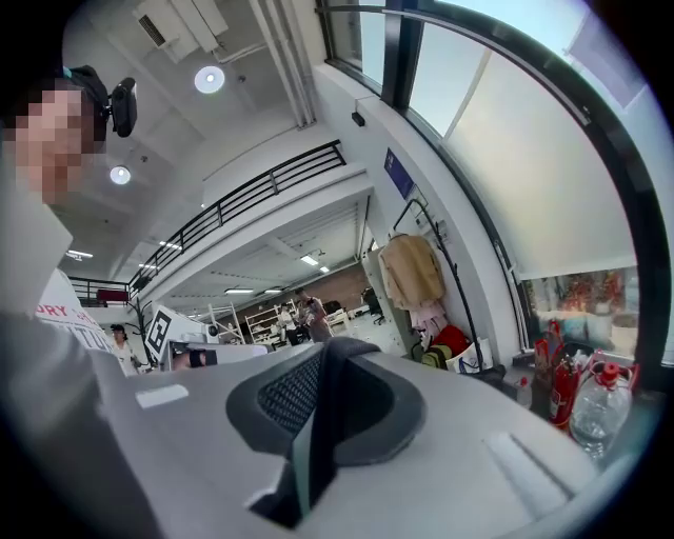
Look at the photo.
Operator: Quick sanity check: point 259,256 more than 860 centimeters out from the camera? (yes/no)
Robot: no
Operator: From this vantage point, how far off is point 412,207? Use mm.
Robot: 1443 millimeters
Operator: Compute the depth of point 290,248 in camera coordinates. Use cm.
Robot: 391.2 centimeters
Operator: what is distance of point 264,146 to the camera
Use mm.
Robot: 3094 millimeters
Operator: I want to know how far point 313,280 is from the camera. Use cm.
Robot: 626.0 centimeters
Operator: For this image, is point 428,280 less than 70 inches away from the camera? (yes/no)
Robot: yes
